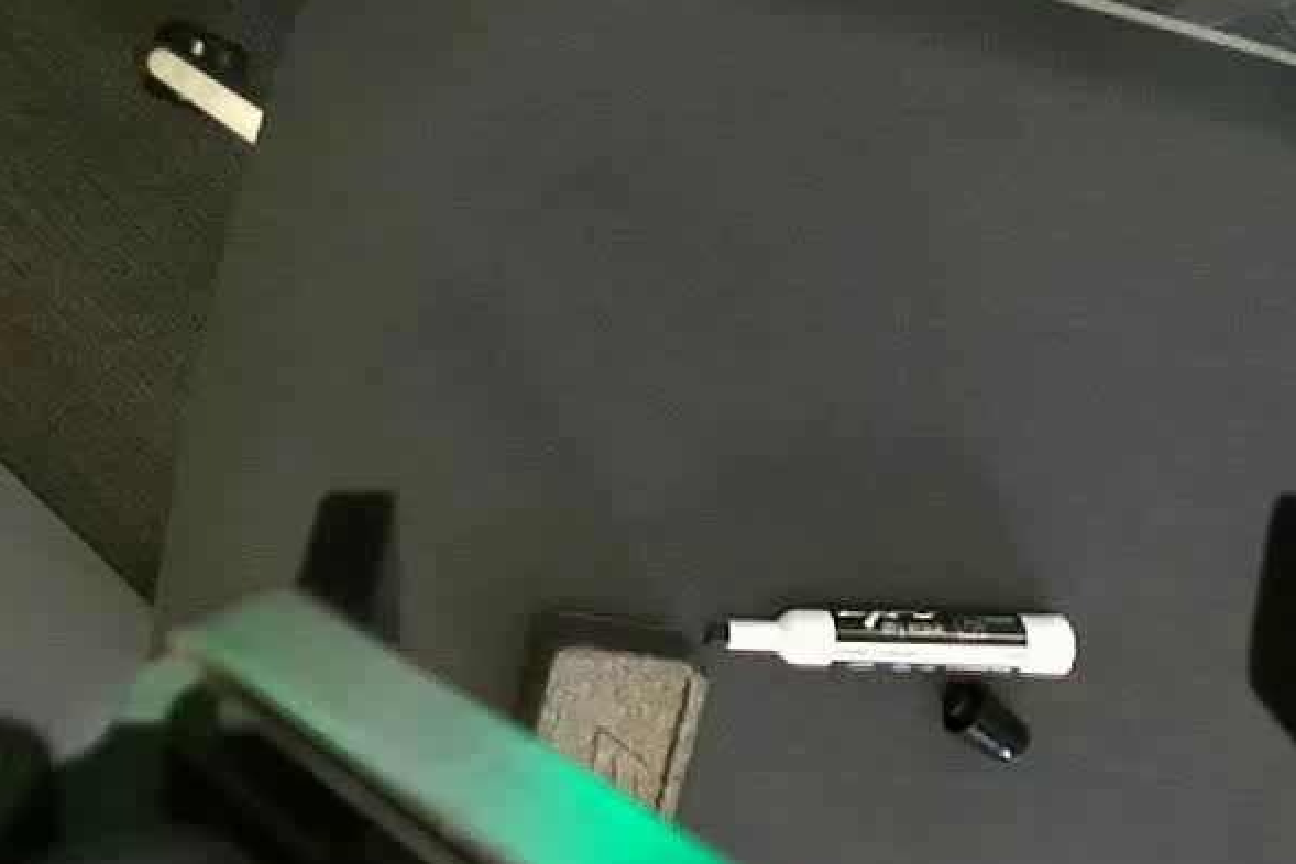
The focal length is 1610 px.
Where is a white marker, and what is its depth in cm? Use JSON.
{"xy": [861, 636], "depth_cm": 51.0}
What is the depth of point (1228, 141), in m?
0.50
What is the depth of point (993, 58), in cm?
47.6
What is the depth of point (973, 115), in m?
0.48
